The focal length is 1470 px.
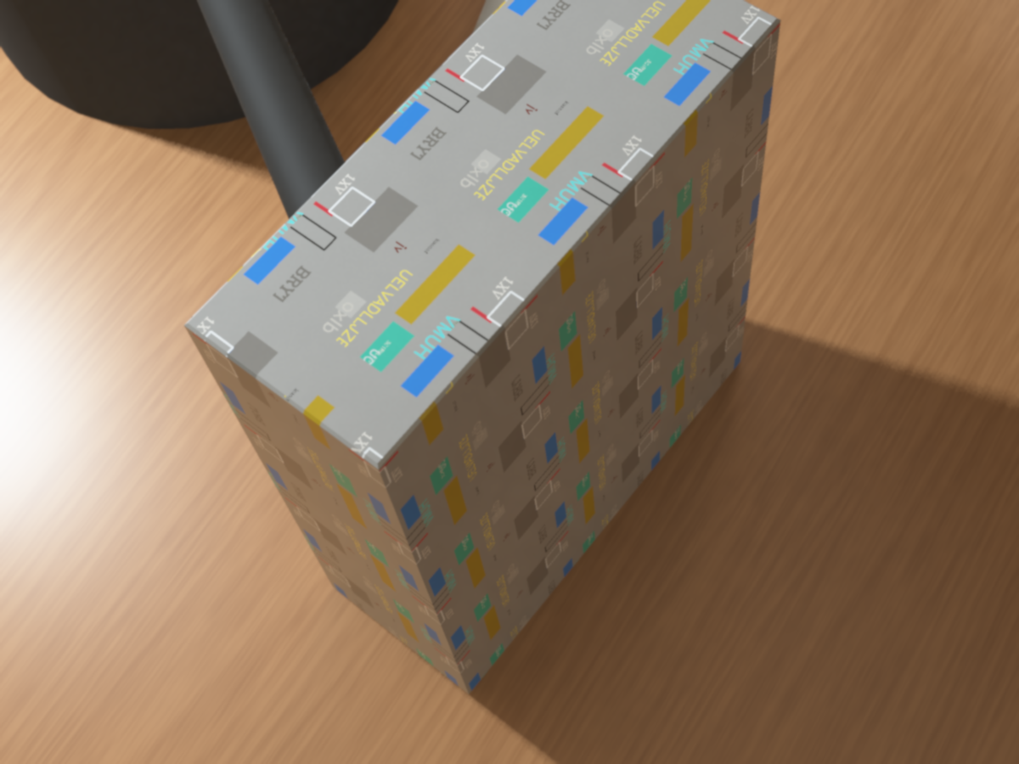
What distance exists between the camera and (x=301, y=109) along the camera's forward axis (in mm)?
443

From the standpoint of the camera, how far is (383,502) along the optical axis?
352mm

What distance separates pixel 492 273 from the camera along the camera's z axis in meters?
0.348

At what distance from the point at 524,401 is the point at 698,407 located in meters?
0.162

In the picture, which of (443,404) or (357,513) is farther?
(357,513)

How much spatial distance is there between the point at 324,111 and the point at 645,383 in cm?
22.5

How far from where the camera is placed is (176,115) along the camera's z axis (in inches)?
23.86

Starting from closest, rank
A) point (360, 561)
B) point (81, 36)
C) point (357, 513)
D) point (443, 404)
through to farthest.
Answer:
point (443, 404) → point (357, 513) → point (360, 561) → point (81, 36)

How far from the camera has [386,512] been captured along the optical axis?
357 millimetres

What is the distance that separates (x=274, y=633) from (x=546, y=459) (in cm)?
14.3

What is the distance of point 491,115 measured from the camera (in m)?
0.369

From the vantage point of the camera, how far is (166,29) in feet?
1.833

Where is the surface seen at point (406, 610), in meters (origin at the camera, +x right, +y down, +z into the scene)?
(-0.032, 0.070, 0.449)

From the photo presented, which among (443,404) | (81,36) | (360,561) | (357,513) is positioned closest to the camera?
(443,404)

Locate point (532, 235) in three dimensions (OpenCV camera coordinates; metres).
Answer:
(0.006, -0.035, 0.352)

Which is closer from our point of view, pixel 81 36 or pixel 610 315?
pixel 610 315

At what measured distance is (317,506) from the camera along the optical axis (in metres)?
0.415

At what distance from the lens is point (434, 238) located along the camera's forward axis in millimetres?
354

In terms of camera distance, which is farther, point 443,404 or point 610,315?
point 610,315

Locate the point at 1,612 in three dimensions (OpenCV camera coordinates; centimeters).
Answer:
(-18.0, 8.2, 52.2)

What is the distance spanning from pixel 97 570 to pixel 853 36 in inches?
14.45

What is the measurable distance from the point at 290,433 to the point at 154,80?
0.899 feet

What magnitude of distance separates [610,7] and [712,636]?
0.722 ft
